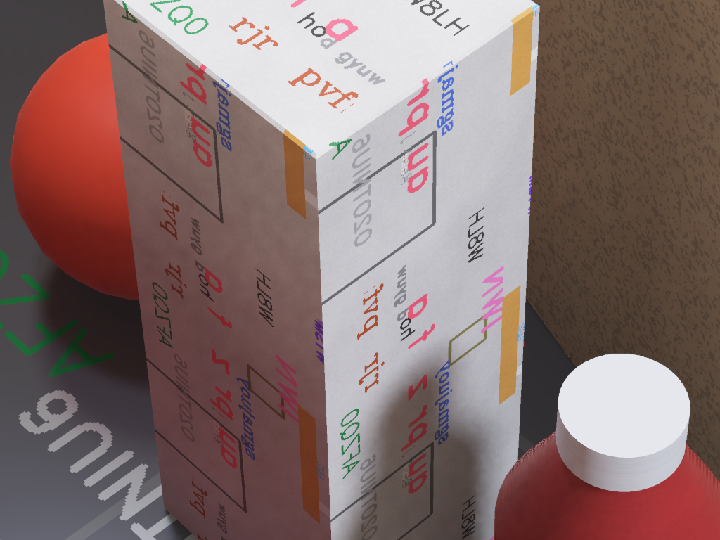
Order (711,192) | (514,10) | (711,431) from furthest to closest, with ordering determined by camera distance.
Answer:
1. (711,431)
2. (711,192)
3. (514,10)

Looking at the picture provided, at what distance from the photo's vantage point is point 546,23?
28.96 inches

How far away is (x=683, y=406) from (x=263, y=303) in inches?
4.14

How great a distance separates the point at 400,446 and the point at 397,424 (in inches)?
0.40

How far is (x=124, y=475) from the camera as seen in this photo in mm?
789

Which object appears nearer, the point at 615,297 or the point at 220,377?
the point at 220,377

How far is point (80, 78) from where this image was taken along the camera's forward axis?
790 mm

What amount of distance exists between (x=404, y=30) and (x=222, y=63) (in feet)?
0.138

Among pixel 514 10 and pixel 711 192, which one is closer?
pixel 514 10

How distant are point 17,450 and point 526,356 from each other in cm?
15.4

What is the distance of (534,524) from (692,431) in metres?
0.122

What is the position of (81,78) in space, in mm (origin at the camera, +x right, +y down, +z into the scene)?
(-81, -56, 790)

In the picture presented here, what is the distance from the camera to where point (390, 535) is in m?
0.722

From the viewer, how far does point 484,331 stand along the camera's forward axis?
69.3cm

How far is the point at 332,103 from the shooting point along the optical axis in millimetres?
600

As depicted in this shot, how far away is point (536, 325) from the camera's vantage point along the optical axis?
2.702 feet

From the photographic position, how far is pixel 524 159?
2.152 feet

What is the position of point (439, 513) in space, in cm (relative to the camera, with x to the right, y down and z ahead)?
(2.1, 6.6, 73.6)

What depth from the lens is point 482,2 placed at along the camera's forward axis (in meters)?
0.620

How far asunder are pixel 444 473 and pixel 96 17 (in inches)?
10.26

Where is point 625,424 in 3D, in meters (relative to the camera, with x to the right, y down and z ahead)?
(0.060, 0.035, 0.614)

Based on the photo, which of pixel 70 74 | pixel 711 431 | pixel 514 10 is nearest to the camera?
pixel 514 10
